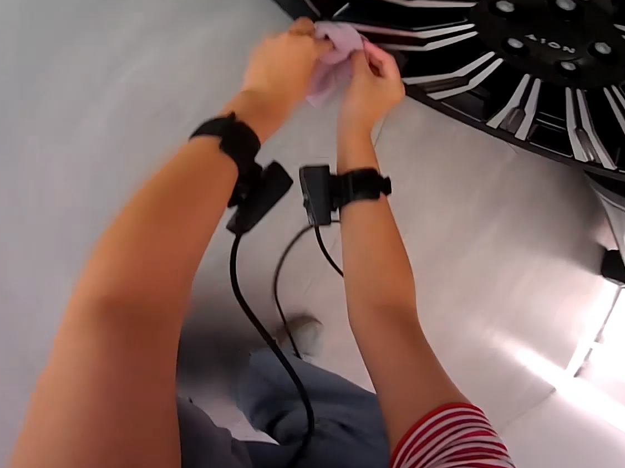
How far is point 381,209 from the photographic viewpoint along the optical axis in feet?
1.191

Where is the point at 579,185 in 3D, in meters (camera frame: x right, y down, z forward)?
(1.140, -0.180, 1.115)

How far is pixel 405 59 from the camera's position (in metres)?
0.423

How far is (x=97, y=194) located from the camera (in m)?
0.362

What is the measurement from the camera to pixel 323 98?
448 millimetres

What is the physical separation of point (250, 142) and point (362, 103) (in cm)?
16.2

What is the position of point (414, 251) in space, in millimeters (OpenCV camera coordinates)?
(220, 40, 720)

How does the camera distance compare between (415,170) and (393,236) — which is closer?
(393,236)

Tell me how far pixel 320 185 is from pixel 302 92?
108 mm

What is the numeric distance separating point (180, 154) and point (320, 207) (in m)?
0.185

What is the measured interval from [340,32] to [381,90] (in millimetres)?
83

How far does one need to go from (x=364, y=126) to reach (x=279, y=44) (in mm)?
137

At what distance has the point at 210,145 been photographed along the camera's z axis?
238mm

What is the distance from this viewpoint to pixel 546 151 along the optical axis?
0.456 m

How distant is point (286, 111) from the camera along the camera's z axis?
0.305 meters

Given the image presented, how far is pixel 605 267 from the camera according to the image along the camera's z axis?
237.3 cm

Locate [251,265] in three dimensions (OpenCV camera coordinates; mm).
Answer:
(-97, 52, 539)

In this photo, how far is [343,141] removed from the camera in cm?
37.5

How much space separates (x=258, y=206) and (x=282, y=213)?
0.248 meters
